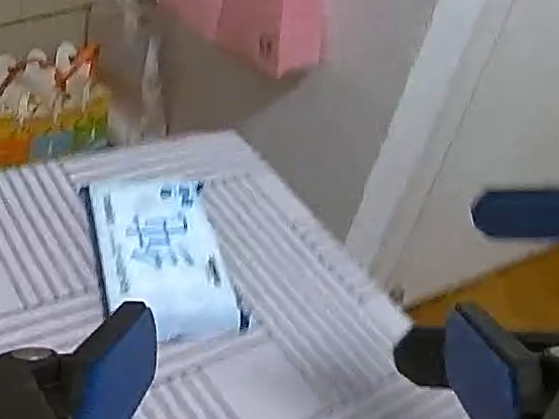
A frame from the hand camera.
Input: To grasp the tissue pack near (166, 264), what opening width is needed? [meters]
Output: 0.078 meters, roughly.
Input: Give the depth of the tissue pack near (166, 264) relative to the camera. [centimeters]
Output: I'd say 45.8 centimeters.
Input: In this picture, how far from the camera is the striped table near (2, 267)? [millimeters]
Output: I'd estimate 436 millimeters.
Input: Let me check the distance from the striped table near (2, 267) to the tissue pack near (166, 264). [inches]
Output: Straight line: 4.0 inches.
